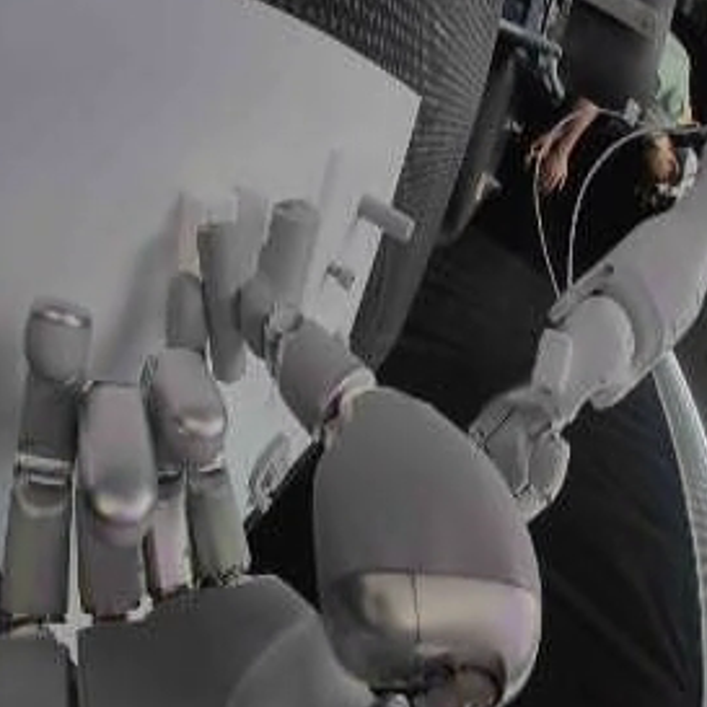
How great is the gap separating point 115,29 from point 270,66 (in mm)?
72

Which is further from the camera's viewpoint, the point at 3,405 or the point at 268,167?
the point at 268,167

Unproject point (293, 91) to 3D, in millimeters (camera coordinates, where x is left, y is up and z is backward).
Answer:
(23, 100, -148)

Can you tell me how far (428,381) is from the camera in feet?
5.048

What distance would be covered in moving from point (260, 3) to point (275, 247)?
0.085 meters

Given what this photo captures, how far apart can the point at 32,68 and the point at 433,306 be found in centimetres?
196.7

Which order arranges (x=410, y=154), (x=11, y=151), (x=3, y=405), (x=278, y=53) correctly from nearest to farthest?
(x=11, y=151), (x=3, y=405), (x=278, y=53), (x=410, y=154)

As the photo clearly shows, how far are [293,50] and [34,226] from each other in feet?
0.404

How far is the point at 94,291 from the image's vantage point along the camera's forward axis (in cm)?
9.7

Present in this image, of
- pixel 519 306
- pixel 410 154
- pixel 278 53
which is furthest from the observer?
pixel 519 306

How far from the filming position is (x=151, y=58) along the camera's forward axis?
0.081 metres

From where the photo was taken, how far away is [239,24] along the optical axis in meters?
0.105

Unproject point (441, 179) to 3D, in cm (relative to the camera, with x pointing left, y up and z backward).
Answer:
(-15.2, 22.4, -55.5)

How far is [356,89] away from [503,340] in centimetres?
199.6

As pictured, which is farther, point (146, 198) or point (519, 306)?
point (519, 306)

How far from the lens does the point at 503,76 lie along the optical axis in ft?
3.630

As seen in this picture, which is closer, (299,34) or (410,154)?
(299,34)

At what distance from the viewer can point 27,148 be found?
0.190 ft

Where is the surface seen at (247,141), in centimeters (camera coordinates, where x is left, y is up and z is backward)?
(4.2, 7.4, -13.6)

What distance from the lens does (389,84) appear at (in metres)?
0.234

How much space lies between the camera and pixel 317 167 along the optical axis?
194 millimetres

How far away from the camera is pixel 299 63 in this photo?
143 millimetres

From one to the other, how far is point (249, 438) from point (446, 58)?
375 mm
